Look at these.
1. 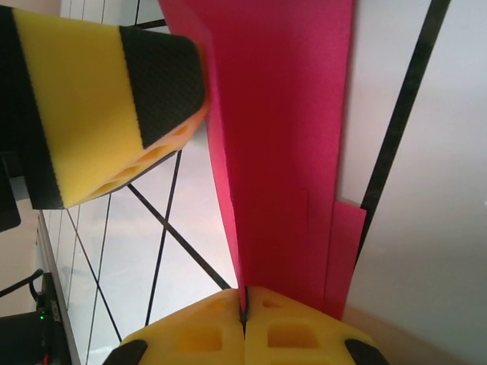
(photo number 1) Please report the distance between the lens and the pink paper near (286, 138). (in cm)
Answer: The pink paper near (286, 138) sits about 9.3 centimetres away.
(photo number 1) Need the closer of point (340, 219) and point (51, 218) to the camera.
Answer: The nearer one is point (340, 219).
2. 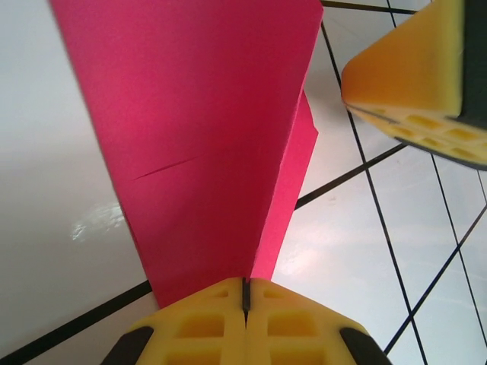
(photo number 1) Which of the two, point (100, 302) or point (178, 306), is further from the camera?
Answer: Point (100, 302) is further.
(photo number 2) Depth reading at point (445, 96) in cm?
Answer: I'd estimate 8.3 centimetres.
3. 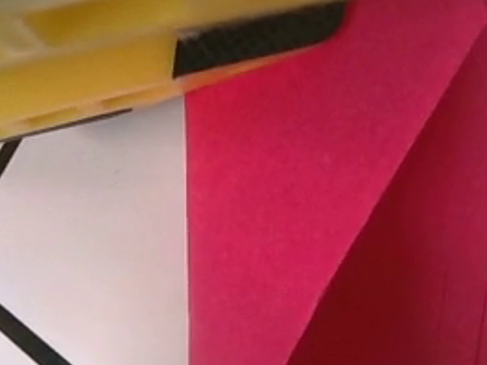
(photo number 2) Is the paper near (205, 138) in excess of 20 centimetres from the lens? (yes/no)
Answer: No
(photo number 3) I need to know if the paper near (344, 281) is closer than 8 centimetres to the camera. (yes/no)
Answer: No
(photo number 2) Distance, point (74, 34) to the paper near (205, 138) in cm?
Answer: Roughly 5.2 centimetres.
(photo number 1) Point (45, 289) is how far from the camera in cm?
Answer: It's roughly 44.0 centimetres from the lens.
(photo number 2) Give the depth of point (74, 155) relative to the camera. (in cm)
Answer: About 8.8 centimetres from the camera.
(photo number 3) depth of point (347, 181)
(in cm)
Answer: Looks like 9.1 centimetres.
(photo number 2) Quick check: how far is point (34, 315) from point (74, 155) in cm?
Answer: Approximately 4.4 centimetres.
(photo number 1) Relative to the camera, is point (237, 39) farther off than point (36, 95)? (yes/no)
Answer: Yes
